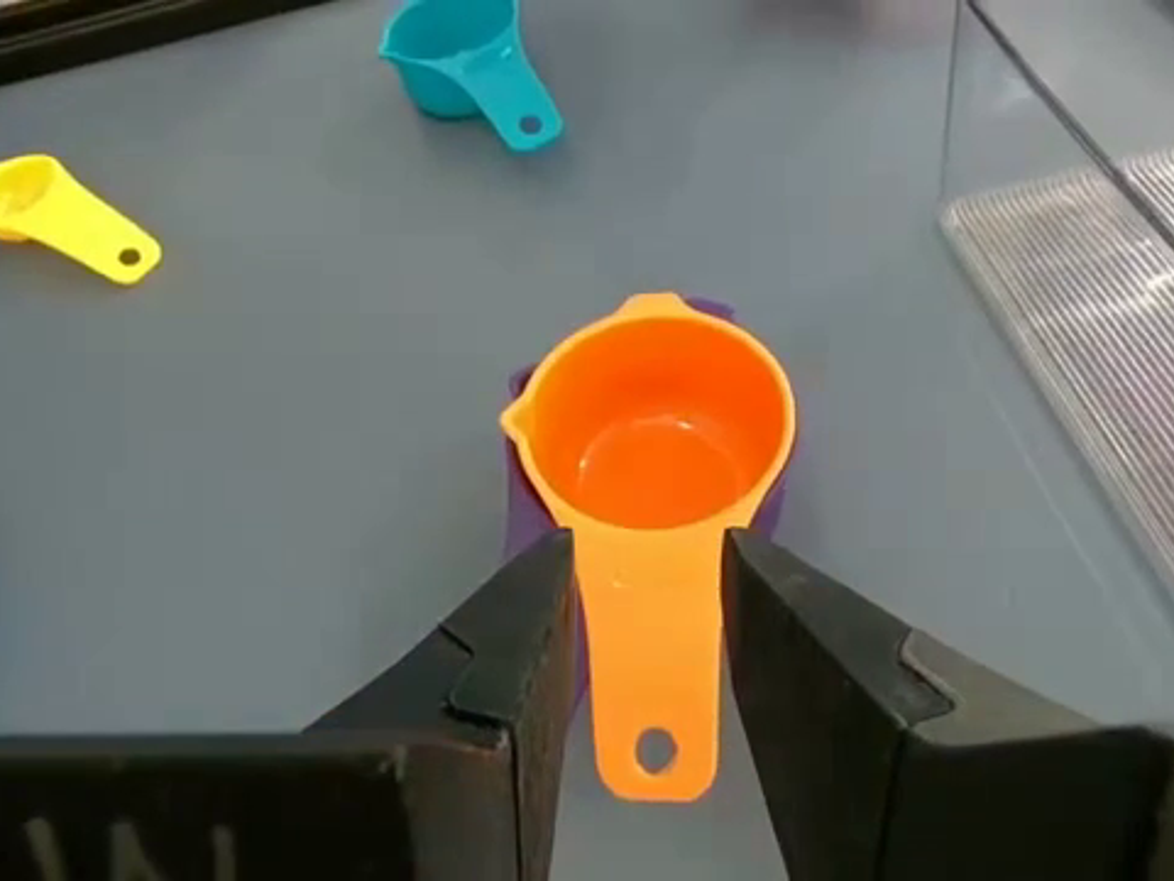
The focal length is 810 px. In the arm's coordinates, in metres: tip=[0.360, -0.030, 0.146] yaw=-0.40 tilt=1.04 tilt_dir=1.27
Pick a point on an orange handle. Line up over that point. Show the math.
Orange handle: pixel (649, 698)
Going straight down, the gripper lands at: (724, 828)
Gap right in the picture ≈ -0.013 m
Gap up in the picture ≈ 0.017 m
Picture right, in the arm's axes = (cos(yaw), sin(yaw)) = (cos(-0.40), sin(-0.40)) = (0.921, -0.389)
Picture up, in the arm's axes = (-sin(yaw), cos(yaw)) = (0.389, 0.921)
Move = gap right * picture right + gap up * picture up = -0.013 * (0.921, -0.389) + 0.017 * (0.389, 0.921) = (-0.005, 0.021) m
Target = tip + move = (0.360, -0.030) + (-0.005, 0.021) = (0.355, -0.009) m
Length of the move = sqrt((-0.005)^2 + 0.021^2) = 0.022 m
Lined up to begin with (within 0.02 m)? 0.022 >= 0.02, so no
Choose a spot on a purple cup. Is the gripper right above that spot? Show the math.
Purple cup: pixel (529, 510)
Going straight down, the gripper lands at: (724, 828)
Gap right in the picture ≈ -0.043 m
Gap up in the picture ≈ 0.072 m
Picture right, in the arm's axes = (cos(yaw), sin(yaw)) = (cos(-0.40), sin(-0.40)) = (0.921, -0.389)
Picture up, in the arm's axes = (-sin(yaw), cos(yaw)) = (0.389, 0.921)
Move = gap right * picture right + gap up * picture up = -0.043 * (0.921, -0.389) + 0.072 * (0.389, 0.921) = (-0.012, 0.083) m
Target = tip + move = (0.360, -0.030) + (-0.012, 0.083) = (0.348, 0.053) m
Length of the move = sqrt((-0.012)^2 + 0.083^2) = 0.084 m
Lined up (within 0.02 m)? 0.084 >= 0.02, so no
